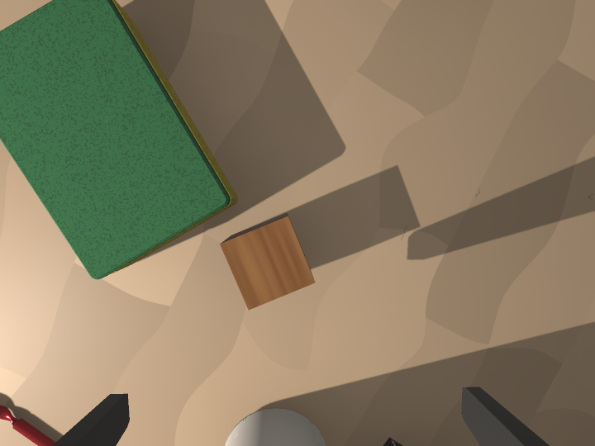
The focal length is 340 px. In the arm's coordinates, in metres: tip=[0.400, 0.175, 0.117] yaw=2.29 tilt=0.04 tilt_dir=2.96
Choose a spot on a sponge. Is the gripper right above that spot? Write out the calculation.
Sponge: pixel (103, 134)
Going straight down, the gripper lands at: (291, 326)
Error right in the picture: about -0.073 m
Error up in the picture: about 0.092 m
Picture right, in the arm's axes = (cos(yaw), sin(yaw)) = (cos(2.29), sin(2.29)) = (-0.659, 0.752)
Picture up, in the arm's axes = (-sin(yaw), cos(yaw)) = (-0.752, -0.659)
Move = error right * picture right + error up * picture up = -0.073 * (-0.659, 0.752) + 0.092 * (-0.752, -0.659) = (-0.021, -0.116) m
Target = tip + move = (0.400, 0.175) + (-0.021, -0.116) = (0.379, 0.059) m
Distance to move = sqrt((-0.021)^2 + (-0.116)^2) = 0.118 m
Lined up (within 0.02 m)? 0.118 >= 0.02, so no
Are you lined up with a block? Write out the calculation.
Block: pixel (267, 261)
Going straight down, the gripper lands at: (291, 326)
Error right in the picture: about -0.010 m
Error up in the picture: about 0.040 m
Picture right, in the arm's axes = (cos(yaw), sin(yaw)) = (cos(2.29), sin(2.29)) = (-0.659, 0.752)
Picture up, in the arm's axes = (-sin(yaw), cos(yaw)) = (-0.752, -0.659)
Move = error right * picture right + error up * picture up = -0.010 * (-0.659, 0.752) + 0.040 * (-0.752, -0.659) = (-0.023, -0.034) m
Target = tip + move = (0.400, 0.175) + (-0.023, -0.034) = (0.377, 0.141) m
Distance to move = sqrt((-0.023)^2 + (-0.034)^2) = 0.041 m
Lined up (within 0.02 m)? 0.041 >= 0.02, so no
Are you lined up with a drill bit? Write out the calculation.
Drill bit: pixel (26, 429)
Going straight down, the gripper lands at: (291, 326)
Error right in the picture: about -0.134 m
Error up in the picture: about -0.046 m
Picture right, in the arm's axes = (cos(yaw), sin(yaw)) = (cos(2.29), sin(2.29)) = (-0.659, 0.752)
Picture up, in the arm's axes = (-sin(yaw), cos(yaw)) = (-0.752, -0.659)
Move = error right * picture right + error up * picture up = -0.134 * (-0.659, 0.752) + (-0.046) * (-0.752, -0.659) = (0.123, -0.070) m
Target = tip + move = (0.400, 0.175) + (0.123, -0.070) = (0.523, 0.105) m
Distance to move = sqrt(0.123^2 + (-0.070)^2) = 0.142 m
Lined up (within 0.02 m)? 0.142 >= 0.02, so no
